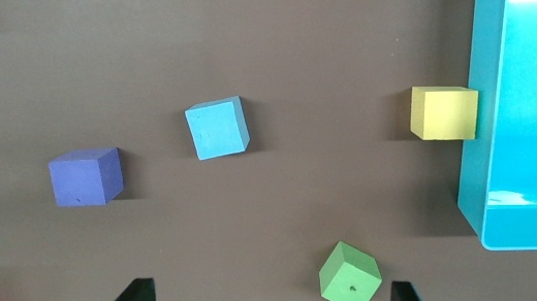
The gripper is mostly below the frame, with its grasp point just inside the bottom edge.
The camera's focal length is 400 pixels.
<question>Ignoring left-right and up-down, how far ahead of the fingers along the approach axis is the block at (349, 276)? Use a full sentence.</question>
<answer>To be level with the block at (349, 276), the gripper must still advance 35 centimetres.</answer>
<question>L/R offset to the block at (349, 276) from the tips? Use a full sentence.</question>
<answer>Lining my fingers up with the block at (349, 276) takes a sideways move of 8 centimetres to the right.</answer>
